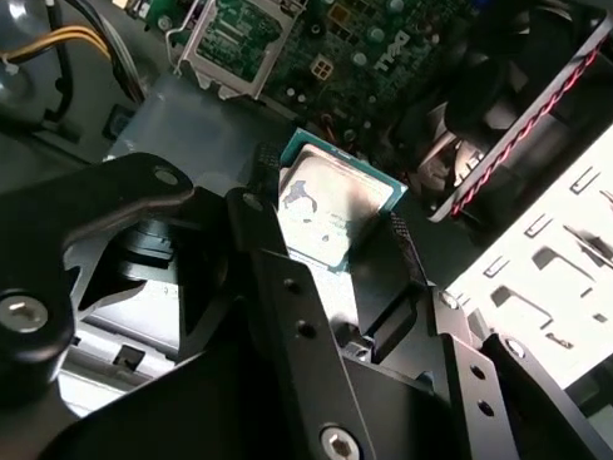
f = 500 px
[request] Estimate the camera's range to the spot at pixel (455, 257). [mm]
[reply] 206 mm.
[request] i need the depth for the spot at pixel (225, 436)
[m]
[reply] 0.066 m.
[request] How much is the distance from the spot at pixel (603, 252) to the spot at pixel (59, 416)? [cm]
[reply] 41.9 cm.
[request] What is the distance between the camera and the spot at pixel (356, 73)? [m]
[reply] 0.304 m.
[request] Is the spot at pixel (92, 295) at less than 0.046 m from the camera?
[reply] No.
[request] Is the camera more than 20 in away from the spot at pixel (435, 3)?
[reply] No.
